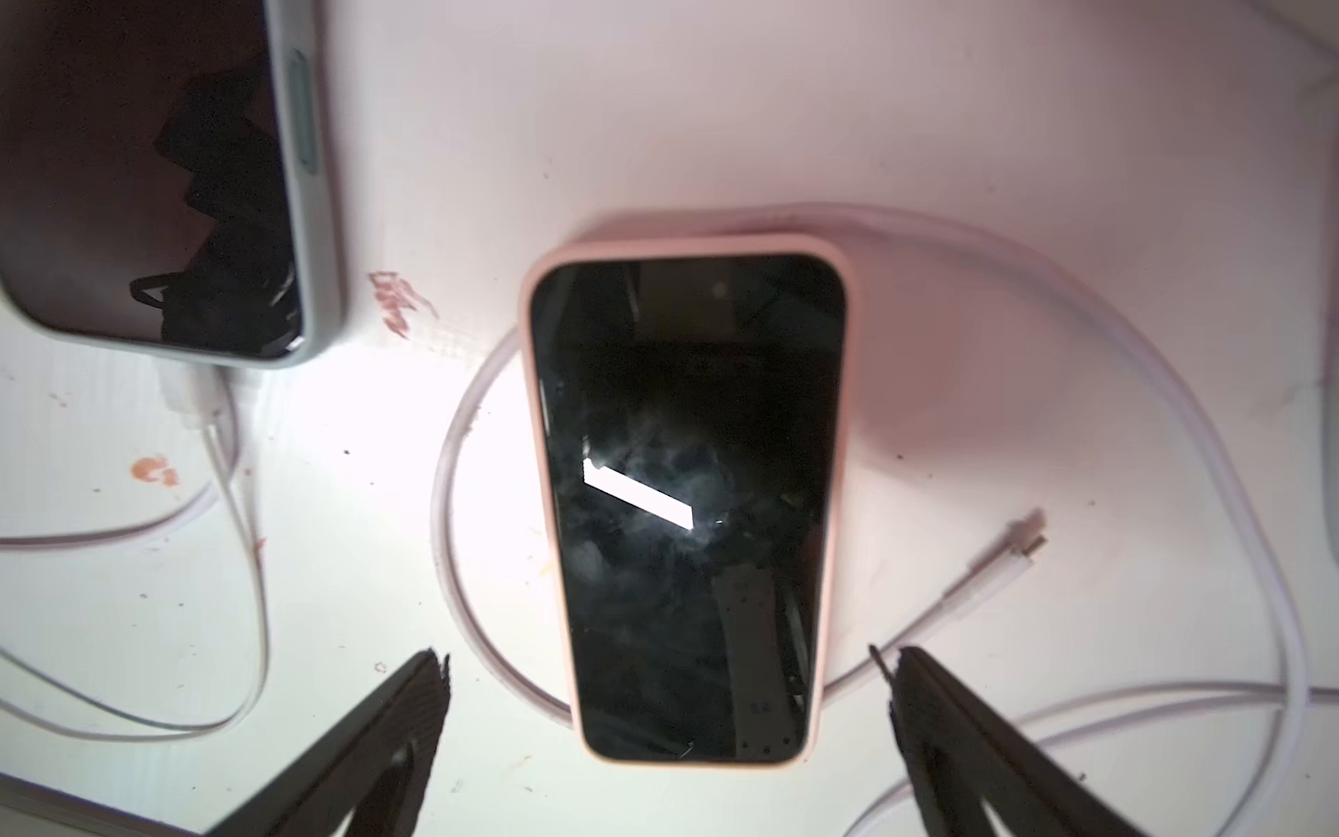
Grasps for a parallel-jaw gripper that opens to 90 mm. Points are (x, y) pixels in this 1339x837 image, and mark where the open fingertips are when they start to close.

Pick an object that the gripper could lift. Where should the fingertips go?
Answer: [[534, 538], [851, 531]]

